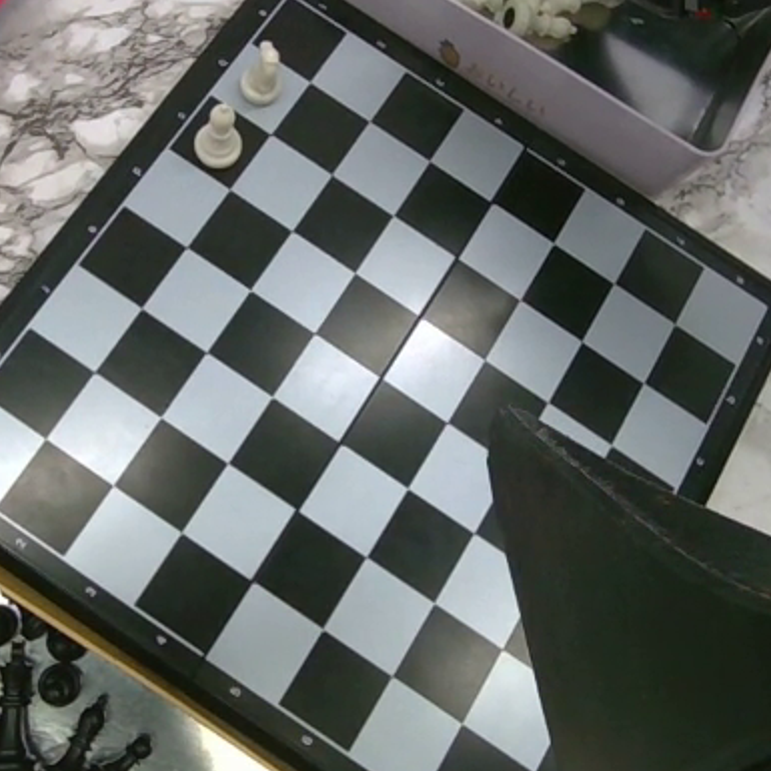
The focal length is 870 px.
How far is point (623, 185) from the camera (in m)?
0.390
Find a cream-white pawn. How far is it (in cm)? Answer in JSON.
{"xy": [217, 147], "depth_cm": 35.9}
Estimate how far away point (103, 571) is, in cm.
32.4
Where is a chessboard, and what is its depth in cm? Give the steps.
Pixel: (259, 347)
Edge pixels: (175, 686), (540, 133)
Size in the image = √((540 − 175)² + (686 − 133)²) = 663 px
True size ≈ 27.8 cm
Depth = focal length × true size / size in the image = 870 × 27.8 / 663 = 36.5 cm
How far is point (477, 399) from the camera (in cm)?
35.7
